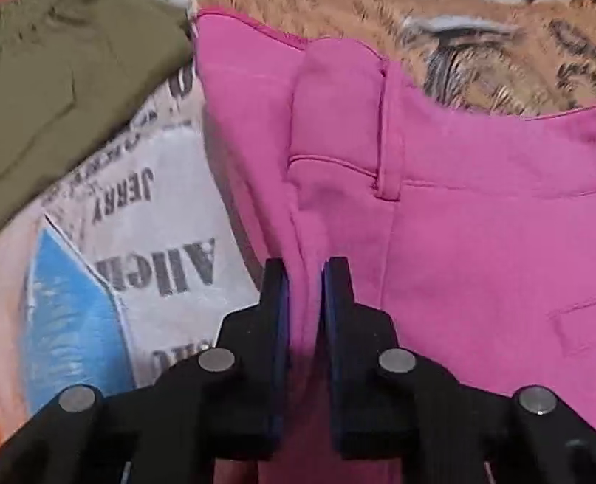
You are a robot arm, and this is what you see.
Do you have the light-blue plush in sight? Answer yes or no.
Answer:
no
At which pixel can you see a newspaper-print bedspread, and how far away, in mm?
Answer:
(130,245), 159 mm
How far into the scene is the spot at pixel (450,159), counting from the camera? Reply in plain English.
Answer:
I'd estimate 165 mm.
